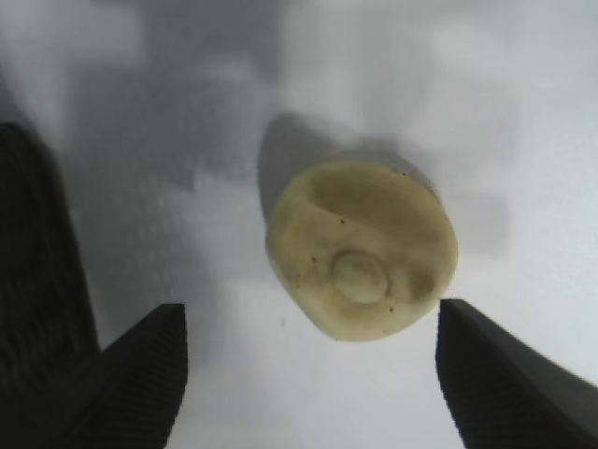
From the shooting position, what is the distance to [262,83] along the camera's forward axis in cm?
17.5

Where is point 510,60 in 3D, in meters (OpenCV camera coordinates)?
(0.066, -0.049, 0.153)

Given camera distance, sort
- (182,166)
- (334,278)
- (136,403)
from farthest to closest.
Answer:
(182,166)
(334,278)
(136,403)

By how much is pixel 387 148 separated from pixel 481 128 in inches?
1.24

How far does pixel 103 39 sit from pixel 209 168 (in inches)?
2.55

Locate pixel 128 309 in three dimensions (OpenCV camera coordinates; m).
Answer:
(-0.079, 0.043, 0.216)

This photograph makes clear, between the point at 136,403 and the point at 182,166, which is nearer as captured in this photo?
the point at 136,403

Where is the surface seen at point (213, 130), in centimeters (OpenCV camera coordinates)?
(-3.5, -3.2, 18.5)

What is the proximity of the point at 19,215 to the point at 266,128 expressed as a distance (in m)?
0.098

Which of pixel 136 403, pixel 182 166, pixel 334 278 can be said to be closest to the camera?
pixel 136 403

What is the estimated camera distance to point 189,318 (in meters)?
0.209

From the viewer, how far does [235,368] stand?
0.209m

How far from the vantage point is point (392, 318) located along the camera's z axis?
0.145 metres

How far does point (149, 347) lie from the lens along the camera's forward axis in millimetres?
96

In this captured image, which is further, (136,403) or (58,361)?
(58,361)

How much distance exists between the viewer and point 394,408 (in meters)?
0.195

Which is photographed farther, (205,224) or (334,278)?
(205,224)

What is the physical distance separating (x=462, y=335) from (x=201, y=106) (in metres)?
0.128

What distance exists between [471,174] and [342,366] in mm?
92

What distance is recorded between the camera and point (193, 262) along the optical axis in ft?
0.660

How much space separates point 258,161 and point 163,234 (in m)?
0.054

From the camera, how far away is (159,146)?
7.57 inches

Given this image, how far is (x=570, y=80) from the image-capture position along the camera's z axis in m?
0.151
